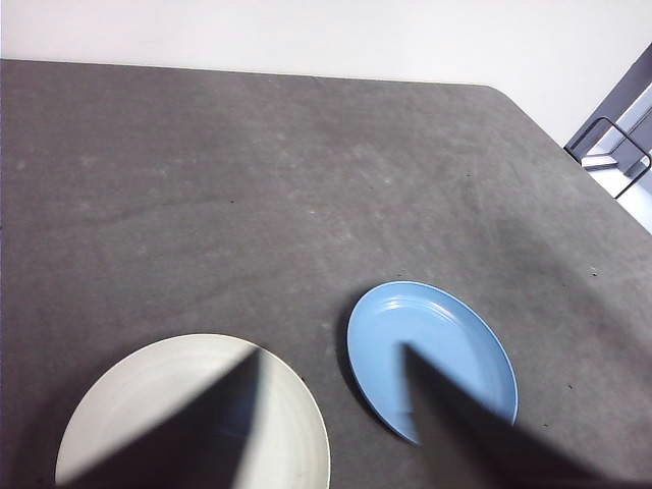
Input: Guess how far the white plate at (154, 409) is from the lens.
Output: The depth is 0.387 meters.
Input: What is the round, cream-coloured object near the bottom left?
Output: It looks like a plate.
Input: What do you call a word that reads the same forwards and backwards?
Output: A palindrome
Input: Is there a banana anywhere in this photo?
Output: No, there isn't.
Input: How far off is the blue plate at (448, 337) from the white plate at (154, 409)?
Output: Looks like 0.329 meters.
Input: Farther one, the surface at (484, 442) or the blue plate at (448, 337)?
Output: The more distant is the blue plate at (448, 337).
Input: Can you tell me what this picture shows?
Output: It shows two round dishes, one off-white and one blue, on a dark grey surface, with blurry dark gripper fingers in the foreground.
